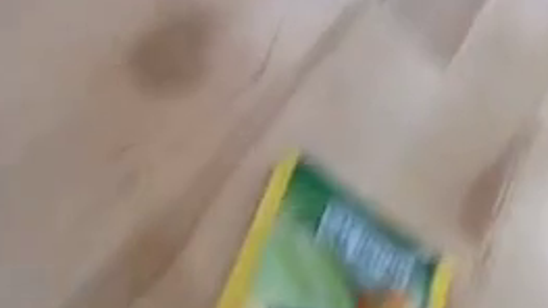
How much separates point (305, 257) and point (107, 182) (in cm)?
5.3

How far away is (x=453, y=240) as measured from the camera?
0.218 metres

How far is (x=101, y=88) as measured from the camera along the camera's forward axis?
0.169 meters

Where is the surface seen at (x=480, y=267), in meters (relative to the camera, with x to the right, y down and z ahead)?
(0.070, 0.038, 0.220)

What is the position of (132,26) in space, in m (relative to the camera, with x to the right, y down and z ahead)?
(-0.035, -0.032, 0.184)

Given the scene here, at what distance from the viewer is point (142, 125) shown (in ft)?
0.558

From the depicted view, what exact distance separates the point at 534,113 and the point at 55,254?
228 millimetres

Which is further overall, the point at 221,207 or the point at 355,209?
the point at 355,209

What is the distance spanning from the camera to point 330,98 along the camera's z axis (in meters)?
0.217

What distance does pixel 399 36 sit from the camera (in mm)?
259

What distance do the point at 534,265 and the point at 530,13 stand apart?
0.516 ft

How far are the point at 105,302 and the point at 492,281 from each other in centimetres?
13.5

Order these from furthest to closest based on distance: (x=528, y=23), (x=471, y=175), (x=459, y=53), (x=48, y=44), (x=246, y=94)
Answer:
1. (x=528, y=23)
2. (x=459, y=53)
3. (x=471, y=175)
4. (x=246, y=94)
5. (x=48, y=44)

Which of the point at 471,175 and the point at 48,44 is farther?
the point at 471,175

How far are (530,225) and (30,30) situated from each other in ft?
0.604

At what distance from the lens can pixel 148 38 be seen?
18.6 cm

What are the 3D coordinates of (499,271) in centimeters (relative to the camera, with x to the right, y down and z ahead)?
(7.8, 4.1, 22.5)

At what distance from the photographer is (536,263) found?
24.2cm

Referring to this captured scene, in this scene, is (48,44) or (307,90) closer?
(48,44)

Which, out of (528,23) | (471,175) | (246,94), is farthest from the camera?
(528,23)

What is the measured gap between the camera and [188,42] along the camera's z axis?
19.3cm

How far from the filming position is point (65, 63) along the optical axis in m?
0.167
